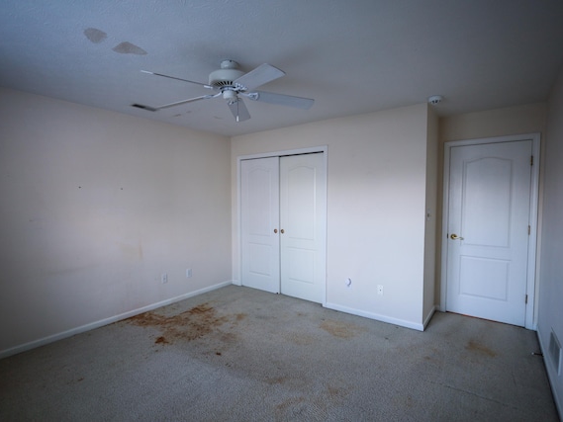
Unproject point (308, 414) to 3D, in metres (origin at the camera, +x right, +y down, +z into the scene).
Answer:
(0.18, 1.36, 1.95)

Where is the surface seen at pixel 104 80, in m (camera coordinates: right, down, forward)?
(-1.49, -1.10, 2.46)

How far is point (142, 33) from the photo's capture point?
1.76 m

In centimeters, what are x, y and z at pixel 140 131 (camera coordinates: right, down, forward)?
(-174, -97, 359)

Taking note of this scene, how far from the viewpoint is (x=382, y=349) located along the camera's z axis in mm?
2775

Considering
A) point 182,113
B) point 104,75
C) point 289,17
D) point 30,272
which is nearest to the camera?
point 289,17

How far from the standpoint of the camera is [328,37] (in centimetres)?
179

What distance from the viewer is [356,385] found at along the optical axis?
2251 millimetres

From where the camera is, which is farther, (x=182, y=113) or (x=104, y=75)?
(x=182, y=113)

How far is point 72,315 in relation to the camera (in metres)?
3.06

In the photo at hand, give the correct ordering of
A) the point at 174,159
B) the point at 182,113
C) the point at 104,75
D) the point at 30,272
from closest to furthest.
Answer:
the point at 104,75
the point at 30,272
the point at 182,113
the point at 174,159

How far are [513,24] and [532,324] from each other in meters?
3.07

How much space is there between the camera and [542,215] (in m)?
3.02

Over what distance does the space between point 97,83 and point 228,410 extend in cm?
279

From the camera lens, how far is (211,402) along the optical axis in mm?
2077

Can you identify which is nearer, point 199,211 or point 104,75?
point 104,75

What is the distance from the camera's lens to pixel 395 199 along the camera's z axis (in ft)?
10.7

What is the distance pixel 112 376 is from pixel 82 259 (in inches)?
53.0

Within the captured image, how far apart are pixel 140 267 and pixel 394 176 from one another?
3226 mm

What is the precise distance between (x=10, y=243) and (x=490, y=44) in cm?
411

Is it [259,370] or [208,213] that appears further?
[208,213]

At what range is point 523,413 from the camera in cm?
195

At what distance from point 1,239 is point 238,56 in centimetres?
264
